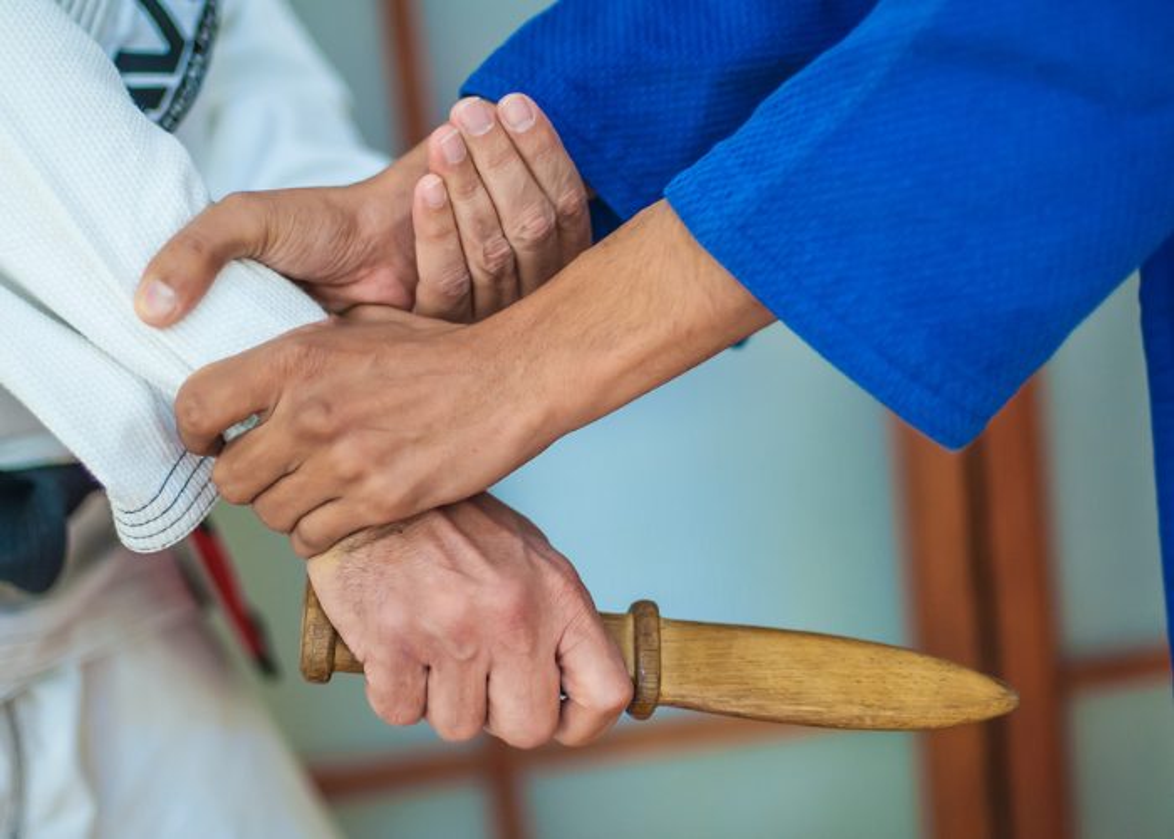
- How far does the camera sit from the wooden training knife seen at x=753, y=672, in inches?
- 32.4 in or so.
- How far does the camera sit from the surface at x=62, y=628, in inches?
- 37.2 in or so.
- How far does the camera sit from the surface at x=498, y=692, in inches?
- 34.0 in or so.
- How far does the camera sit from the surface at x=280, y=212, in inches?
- 35.9 in or so.
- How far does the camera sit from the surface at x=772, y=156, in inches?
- 31.1 in or so.
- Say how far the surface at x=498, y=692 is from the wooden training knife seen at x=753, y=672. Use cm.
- Estimated: 11.3 cm.
